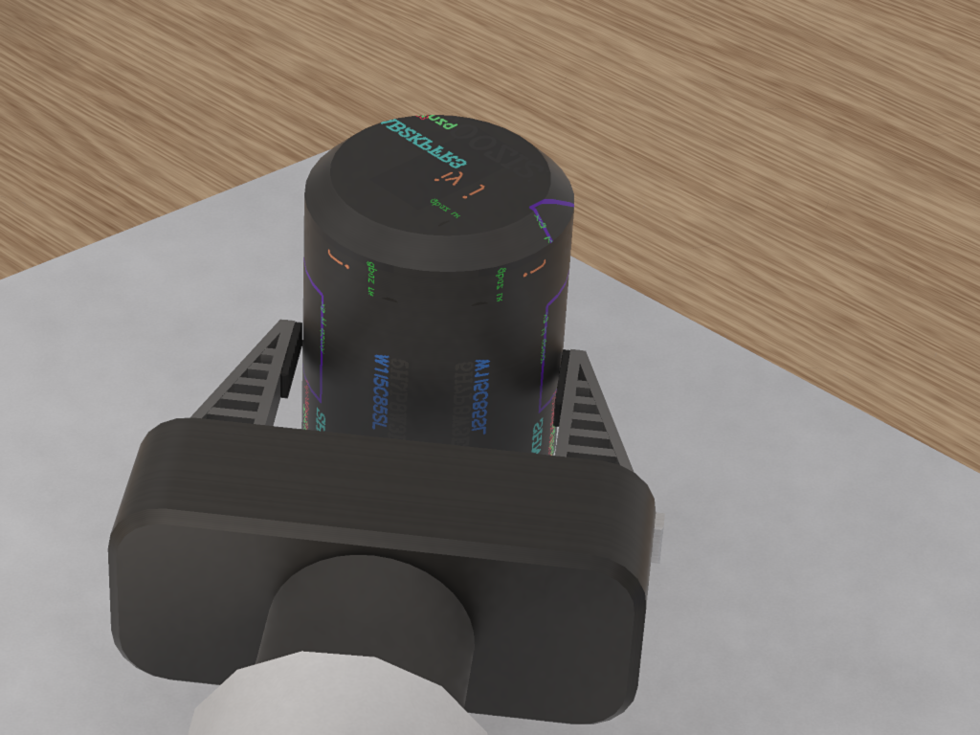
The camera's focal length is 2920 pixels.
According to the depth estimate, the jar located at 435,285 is 2.2 feet from the camera.
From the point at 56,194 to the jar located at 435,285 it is 7.3 feet.
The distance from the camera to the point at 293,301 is 3.2 feet.
